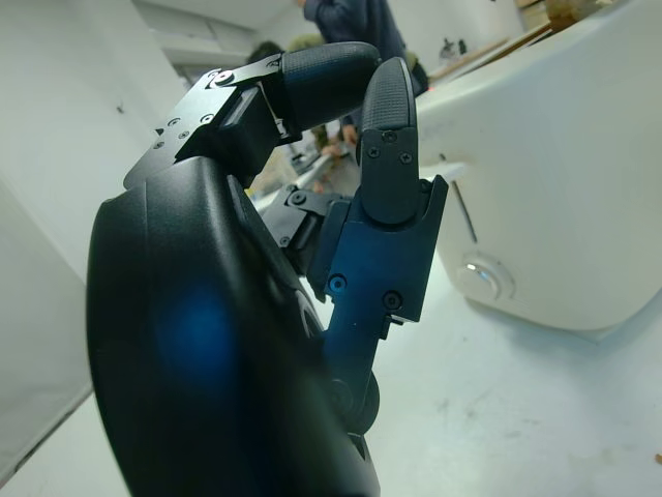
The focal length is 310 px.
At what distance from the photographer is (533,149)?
0.151 metres

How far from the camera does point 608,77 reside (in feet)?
0.449

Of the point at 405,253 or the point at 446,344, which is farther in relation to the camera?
the point at 446,344

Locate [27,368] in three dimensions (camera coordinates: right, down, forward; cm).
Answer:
(-120.7, 52.1, 122.4)

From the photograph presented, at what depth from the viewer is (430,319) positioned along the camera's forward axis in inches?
10.80

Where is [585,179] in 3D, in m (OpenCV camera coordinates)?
(0.129, -0.030, 0.150)

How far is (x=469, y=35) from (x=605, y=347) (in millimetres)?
3588

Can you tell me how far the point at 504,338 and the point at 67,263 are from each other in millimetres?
1863

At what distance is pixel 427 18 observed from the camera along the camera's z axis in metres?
3.007

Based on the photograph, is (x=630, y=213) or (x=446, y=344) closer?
(x=630, y=213)

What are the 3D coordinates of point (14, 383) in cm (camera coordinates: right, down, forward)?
(-122.0, 56.7, 117.7)

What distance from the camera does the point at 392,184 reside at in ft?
0.200

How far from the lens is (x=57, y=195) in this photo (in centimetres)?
155.5

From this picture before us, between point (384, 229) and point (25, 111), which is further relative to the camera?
point (25, 111)

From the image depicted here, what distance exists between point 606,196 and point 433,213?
0.152 metres

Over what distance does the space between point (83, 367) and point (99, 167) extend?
1098 mm

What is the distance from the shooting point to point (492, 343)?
22.3 cm

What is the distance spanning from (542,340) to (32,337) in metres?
1.771

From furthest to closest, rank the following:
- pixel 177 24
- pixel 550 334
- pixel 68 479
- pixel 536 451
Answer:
1. pixel 177 24
2. pixel 68 479
3. pixel 550 334
4. pixel 536 451

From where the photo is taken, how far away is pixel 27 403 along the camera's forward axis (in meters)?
1.185

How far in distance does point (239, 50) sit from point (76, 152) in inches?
98.23

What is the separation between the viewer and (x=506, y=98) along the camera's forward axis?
0.477ft

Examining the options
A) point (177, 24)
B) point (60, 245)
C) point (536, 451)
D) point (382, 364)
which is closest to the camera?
point (536, 451)
